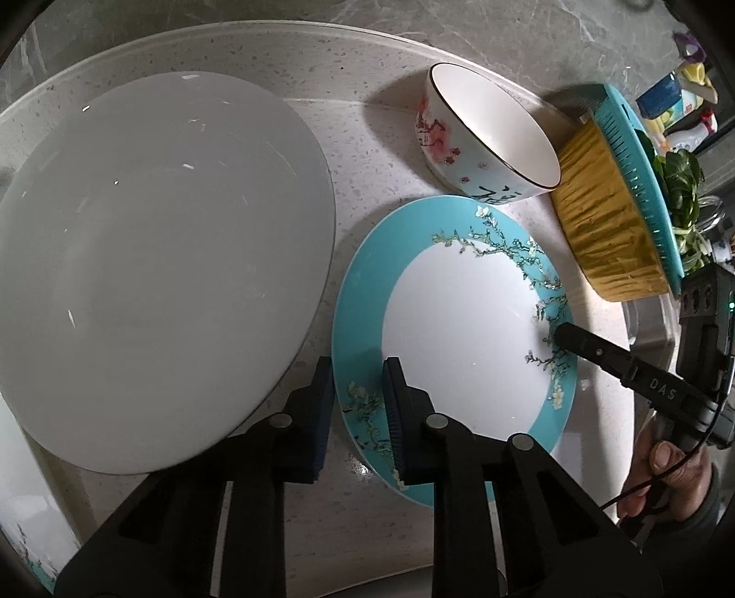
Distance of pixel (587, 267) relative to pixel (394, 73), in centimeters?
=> 28.9 cm
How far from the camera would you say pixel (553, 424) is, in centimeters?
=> 16.6 cm
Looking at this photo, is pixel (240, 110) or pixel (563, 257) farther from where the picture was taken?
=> Pixel (563, 257)
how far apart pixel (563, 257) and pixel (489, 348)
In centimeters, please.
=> 17.3 cm
